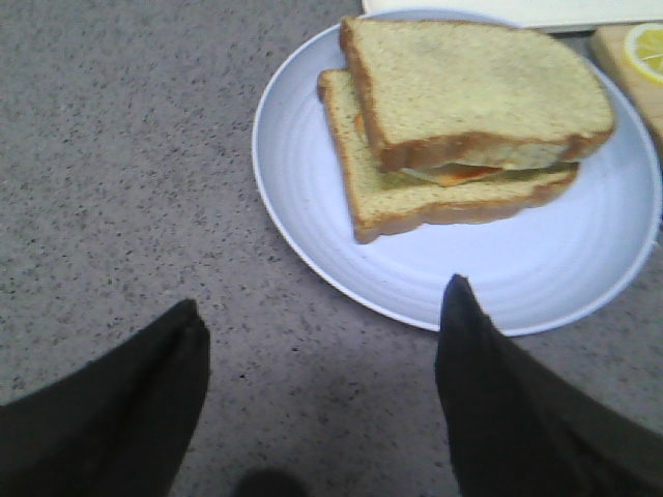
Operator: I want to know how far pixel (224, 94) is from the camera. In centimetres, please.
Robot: It's roughly 34.2 centimetres from the lens.
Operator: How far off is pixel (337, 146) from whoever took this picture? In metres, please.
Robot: I'd estimate 0.299 metres.
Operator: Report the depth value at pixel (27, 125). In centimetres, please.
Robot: Roughly 32.5 centimetres.
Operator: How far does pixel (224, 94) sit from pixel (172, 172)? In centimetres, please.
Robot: roughly 6.9 centimetres
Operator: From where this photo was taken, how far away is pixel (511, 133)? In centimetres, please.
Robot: Roughly 25.2 centimetres from the viewpoint.
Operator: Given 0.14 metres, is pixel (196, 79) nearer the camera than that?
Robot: no
